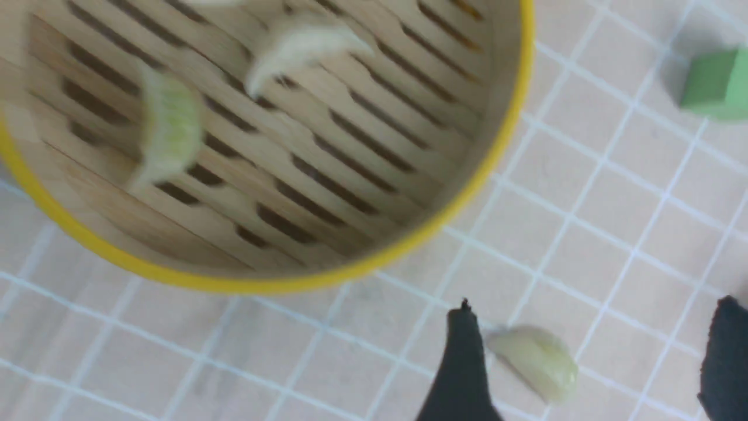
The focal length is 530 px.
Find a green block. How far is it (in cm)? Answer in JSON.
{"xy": [715, 92], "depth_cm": 30.3}
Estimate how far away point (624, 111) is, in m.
0.31
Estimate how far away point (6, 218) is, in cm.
25.2
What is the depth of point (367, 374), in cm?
28.9
